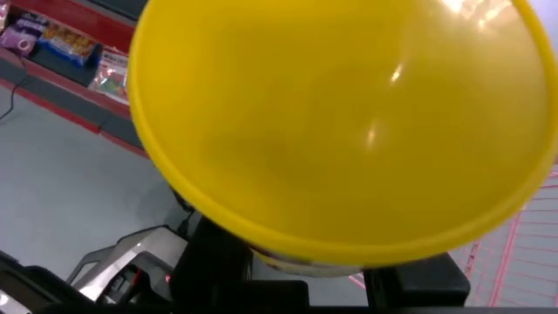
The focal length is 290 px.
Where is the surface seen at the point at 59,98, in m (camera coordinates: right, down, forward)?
(-0.923, -0.253, 1.208)

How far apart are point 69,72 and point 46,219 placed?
715 mm

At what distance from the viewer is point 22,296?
35.2 centimetres

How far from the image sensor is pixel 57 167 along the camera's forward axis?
47.66 inches

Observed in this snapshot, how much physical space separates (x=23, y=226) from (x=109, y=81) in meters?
0.845

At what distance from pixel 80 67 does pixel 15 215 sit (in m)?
0.807

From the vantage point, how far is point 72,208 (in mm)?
1167

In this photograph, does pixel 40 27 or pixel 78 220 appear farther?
pixel 78 220

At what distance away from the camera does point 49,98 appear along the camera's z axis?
3.963ft

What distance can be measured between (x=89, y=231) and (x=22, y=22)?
0.755 meters

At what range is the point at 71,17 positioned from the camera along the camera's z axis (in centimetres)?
34.7

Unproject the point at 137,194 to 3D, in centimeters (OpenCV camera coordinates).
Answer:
(-57.2, 15.2, 116.7)

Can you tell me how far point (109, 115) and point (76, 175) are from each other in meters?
0.293

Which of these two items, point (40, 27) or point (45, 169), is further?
point (45, 169)

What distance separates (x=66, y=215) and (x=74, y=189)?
0.104m

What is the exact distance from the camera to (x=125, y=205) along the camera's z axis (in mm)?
1160

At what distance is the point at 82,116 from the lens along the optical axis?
1184mm

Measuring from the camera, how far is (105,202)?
116.7 cm

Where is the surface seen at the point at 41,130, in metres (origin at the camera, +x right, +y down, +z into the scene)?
(-1.035, -0.121, 1.250)

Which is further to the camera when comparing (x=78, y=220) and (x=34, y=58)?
(x=78, y=220)

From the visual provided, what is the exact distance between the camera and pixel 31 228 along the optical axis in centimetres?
113.8
